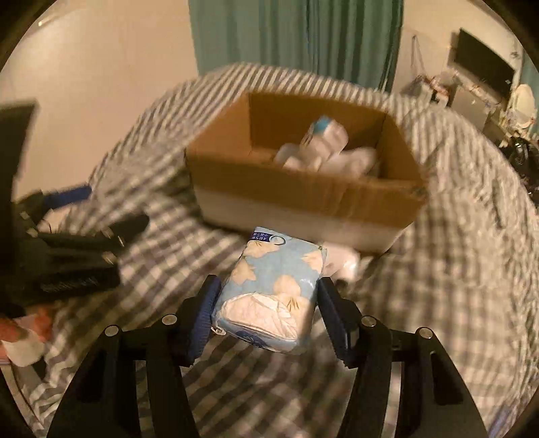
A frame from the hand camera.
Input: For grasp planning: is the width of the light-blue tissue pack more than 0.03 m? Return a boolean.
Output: true
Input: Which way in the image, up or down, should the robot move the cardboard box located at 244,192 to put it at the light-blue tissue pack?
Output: down
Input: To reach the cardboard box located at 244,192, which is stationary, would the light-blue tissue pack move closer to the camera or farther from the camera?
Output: farther
